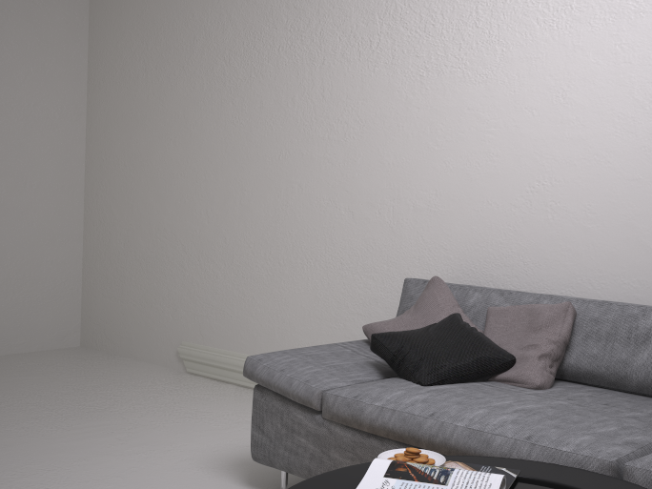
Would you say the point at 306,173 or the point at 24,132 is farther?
the point at 24,132

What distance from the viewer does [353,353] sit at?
339cm

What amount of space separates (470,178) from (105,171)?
10.3 feet

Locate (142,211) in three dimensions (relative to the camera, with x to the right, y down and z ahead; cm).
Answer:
(-122, -23, 579)

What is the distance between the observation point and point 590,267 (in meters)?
3.45

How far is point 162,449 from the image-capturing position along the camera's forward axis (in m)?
3.79

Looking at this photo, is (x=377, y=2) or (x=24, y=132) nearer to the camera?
(x=377, y=2)

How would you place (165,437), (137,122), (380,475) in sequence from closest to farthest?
(380,475), (165,437), (137,122)

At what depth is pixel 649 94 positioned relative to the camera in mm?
3252

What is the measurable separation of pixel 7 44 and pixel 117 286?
1782mm

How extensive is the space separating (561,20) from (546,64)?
7.7 inches

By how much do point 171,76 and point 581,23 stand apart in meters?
2.94

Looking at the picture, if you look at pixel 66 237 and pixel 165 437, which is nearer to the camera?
pixel 165 437

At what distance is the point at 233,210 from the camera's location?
5114 mm

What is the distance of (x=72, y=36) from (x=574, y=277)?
423 cm

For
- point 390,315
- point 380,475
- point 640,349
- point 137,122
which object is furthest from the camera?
point 137,122

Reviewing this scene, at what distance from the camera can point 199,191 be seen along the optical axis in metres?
5.34

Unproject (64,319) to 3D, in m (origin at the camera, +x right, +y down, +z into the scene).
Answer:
(-1.86, 0.53, 6.26)

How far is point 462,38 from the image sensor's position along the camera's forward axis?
3897 mm

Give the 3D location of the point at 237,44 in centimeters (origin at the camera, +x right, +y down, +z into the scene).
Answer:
(-52, -119, 507)

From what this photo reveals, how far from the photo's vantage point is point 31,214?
6.05 meters

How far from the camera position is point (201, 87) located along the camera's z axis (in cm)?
532

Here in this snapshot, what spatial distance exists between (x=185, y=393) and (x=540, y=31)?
2777mm
